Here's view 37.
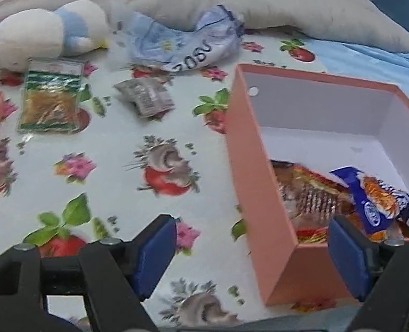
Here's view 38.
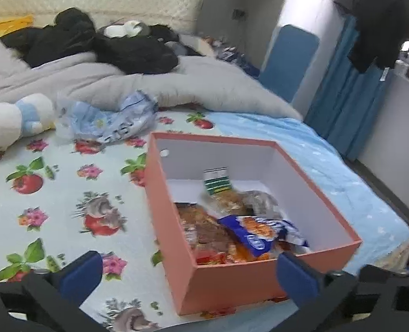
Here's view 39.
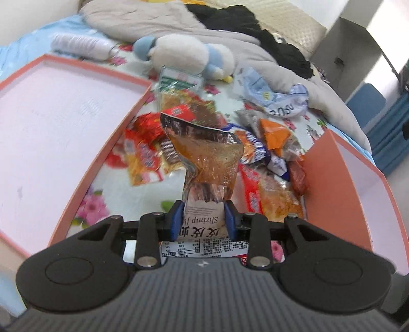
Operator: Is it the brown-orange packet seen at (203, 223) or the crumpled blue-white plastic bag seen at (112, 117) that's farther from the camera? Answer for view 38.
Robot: crumpled blue-white plastic bag
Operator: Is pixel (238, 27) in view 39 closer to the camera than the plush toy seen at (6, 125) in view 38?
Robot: no
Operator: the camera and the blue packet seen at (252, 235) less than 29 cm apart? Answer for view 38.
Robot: no
